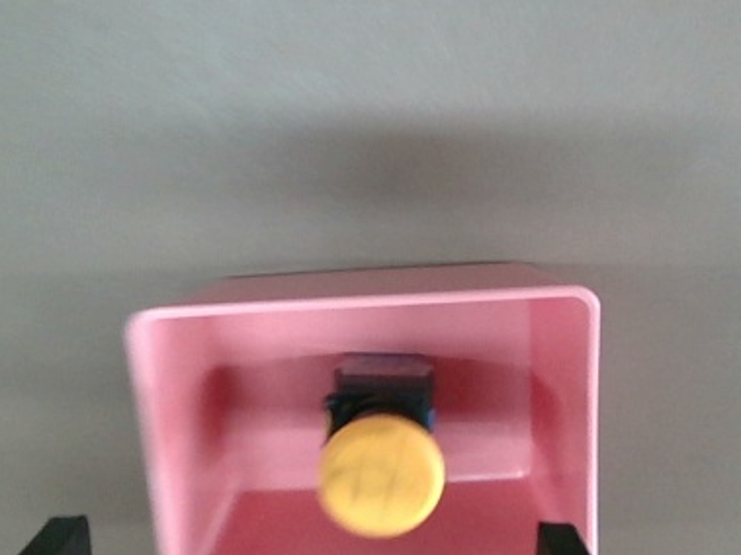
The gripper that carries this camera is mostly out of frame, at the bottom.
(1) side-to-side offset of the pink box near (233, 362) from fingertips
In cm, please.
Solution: Probably 4.5cm left.
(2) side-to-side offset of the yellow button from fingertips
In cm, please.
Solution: Probably 1.4cm right.
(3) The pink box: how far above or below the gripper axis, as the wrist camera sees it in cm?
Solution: 0.2cm up relative to the gripper axis.
